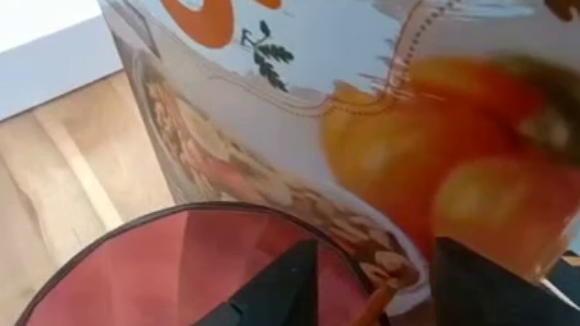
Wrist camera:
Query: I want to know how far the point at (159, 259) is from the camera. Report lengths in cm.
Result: Looks like 13.2 cm.
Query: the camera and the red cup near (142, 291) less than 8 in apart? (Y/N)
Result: Y
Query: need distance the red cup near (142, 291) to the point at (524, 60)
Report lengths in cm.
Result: Around 10.5 cm, point to point.
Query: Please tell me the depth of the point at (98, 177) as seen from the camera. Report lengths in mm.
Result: Its depth is about 347 mm.
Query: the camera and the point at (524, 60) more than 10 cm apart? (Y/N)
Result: N
